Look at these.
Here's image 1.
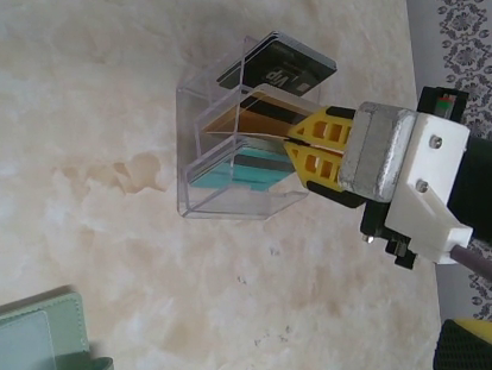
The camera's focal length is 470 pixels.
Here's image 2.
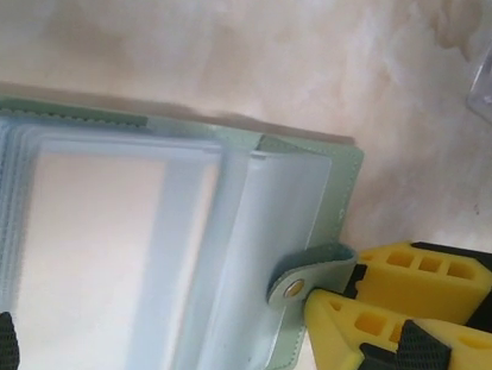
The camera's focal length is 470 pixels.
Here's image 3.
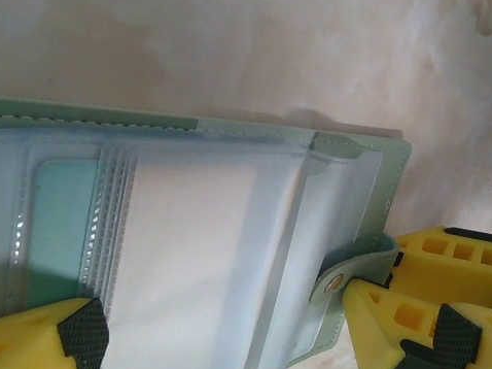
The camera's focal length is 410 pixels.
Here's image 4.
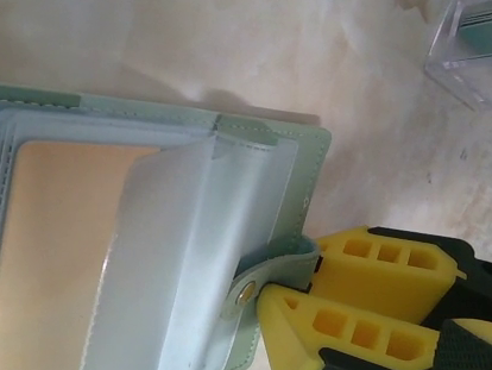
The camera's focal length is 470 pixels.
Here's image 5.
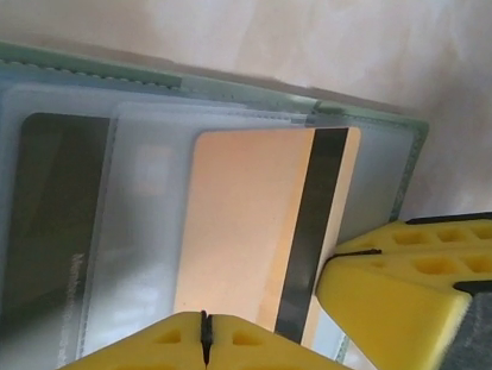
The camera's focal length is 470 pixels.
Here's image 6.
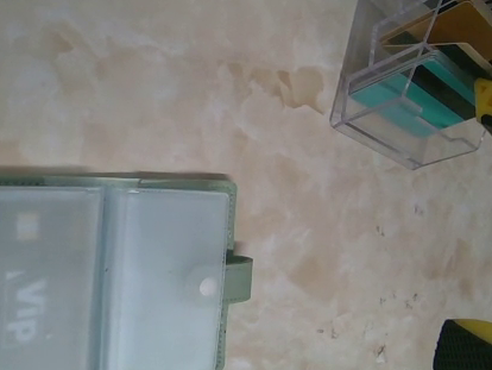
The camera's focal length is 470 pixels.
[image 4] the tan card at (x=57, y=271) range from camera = 0.11 m.
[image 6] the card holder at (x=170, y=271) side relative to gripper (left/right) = Left.
